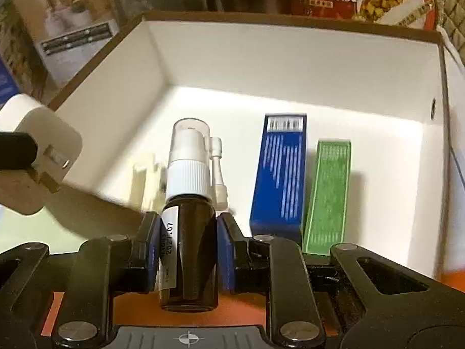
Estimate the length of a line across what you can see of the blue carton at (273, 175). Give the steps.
Actual size ≈ 3.8 cm
Endpoints: (256, 174), (304, 179)
Size in pixels = √((304 - 256)² + (179 - 174)²) = 48 px
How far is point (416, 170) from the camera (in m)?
0.328
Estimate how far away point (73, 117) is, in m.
0.377
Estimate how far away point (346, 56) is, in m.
0.353
